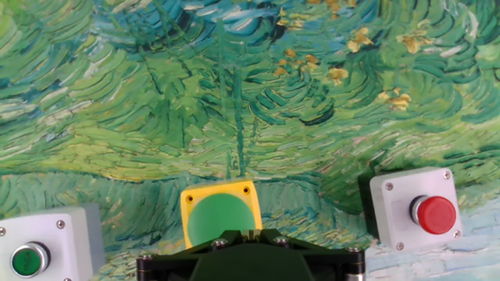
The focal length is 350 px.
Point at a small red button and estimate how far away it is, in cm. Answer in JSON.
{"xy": [437, 215], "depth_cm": 31.8}
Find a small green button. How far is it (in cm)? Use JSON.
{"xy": [39, 250], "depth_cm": 31.0}
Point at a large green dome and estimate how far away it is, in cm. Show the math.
Pixel: (221, 212)
Opposite edges: (188, 224), (247, 207)
Span in pixels = √((247 − 188)² + (224 − 207)²) = 61 px
Actual span ≈ 5.5 cm
Depth = focal length × actual span / span in pixels = 350 × 5.5 / 61 = 31.6 cm
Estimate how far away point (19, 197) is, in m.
0.388
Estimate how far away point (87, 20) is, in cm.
39.3
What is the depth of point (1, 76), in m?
0.386
